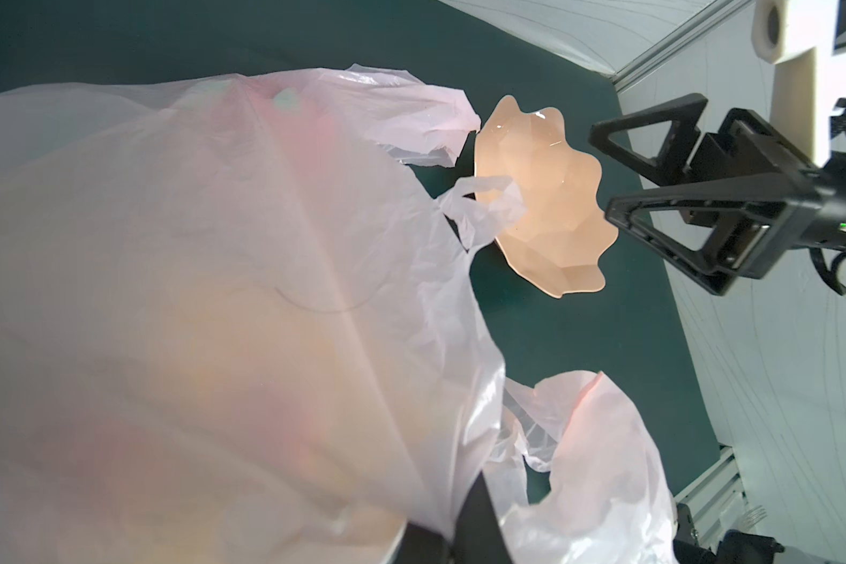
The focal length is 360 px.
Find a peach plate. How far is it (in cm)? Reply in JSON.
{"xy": [559, 238], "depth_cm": 51.7}
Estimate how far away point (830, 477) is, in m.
0.550
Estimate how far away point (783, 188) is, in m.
0.180
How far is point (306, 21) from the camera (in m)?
0.382
